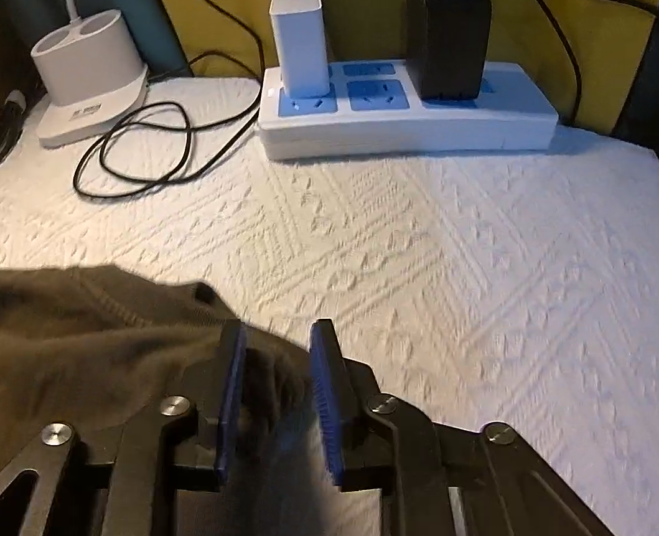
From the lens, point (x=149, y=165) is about 22 centimetres away.
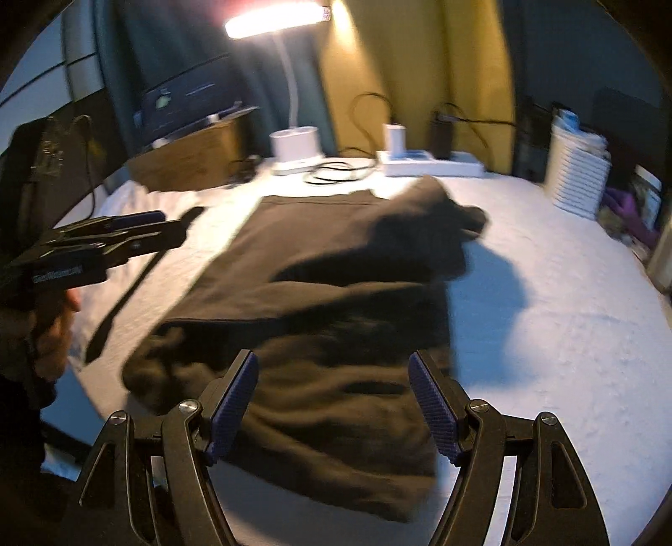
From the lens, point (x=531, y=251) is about 25 centimetres away.
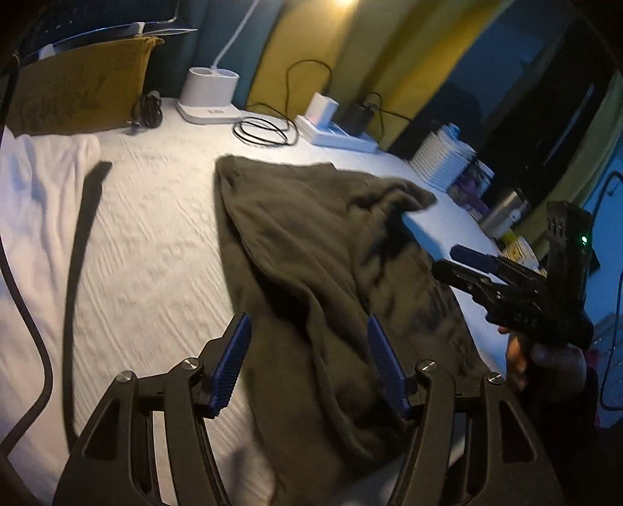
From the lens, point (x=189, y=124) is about 28 centimetres away.
